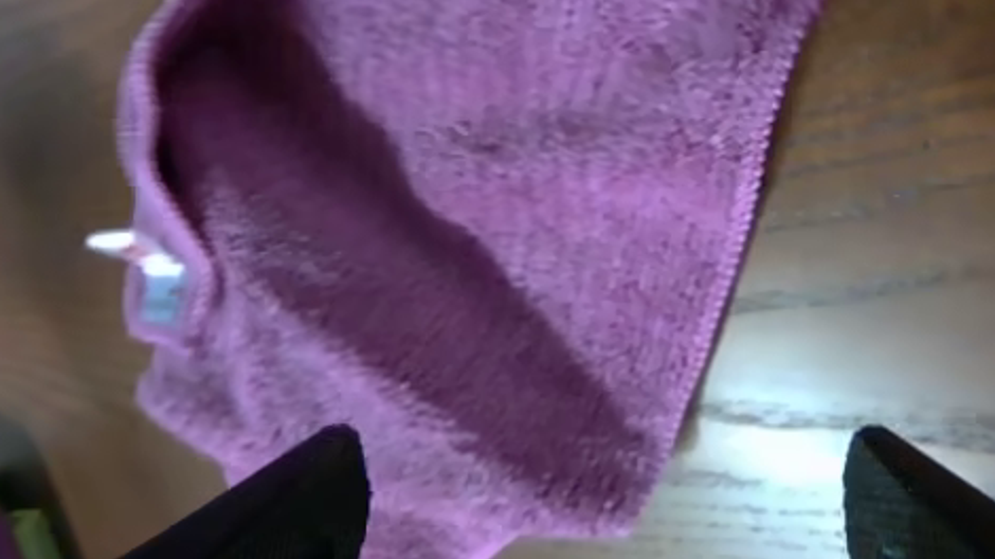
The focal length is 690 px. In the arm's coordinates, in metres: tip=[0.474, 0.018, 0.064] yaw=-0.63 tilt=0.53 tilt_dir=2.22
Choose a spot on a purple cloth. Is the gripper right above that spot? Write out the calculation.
Purple cloth: pixel (456, 79)
Where the gripper would land: (758, 299)
Error right in the image: about -0.080 m
Error up in the image: about 0.047 m
Image right, in the arm's axes = (cos(yaw), sin(yaw)) = (cos(-0.63), sin(-0.63)) = (0.808, -0.589)
Image up, in the arm's axes = (-sin(yaw), cos(yaw)) = (0.589, 0.808)
Move = error right * image right + error up * image up = -0.080 * (0.808, -0.589) + 0.047 * (0.589, 0.808) = (-0.037, 0.085) m
Target = tip + move = (0.474, 0.018) + (-0.037, 0.085) = (0.437, 0.103) m
Distance to move = sqrt((-0.037)^2 + 0.085^2) = 0.093 m
Lined up (within 0.02 m)? 0.093 >= 0.02, so no
